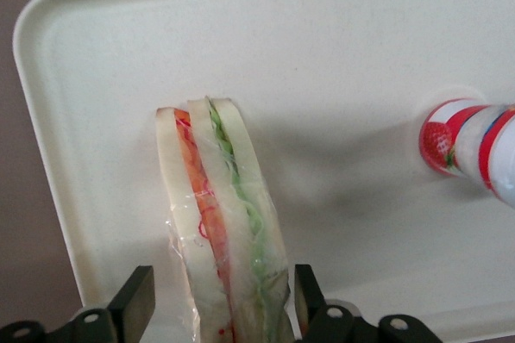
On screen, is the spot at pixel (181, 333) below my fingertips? Yes.
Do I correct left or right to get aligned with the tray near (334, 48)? From what I can see, right.
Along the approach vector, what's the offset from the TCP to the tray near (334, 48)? Still 5.7cm.
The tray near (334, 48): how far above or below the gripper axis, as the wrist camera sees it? Offset is 10.9cm up.
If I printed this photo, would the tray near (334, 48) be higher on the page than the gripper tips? Yes.
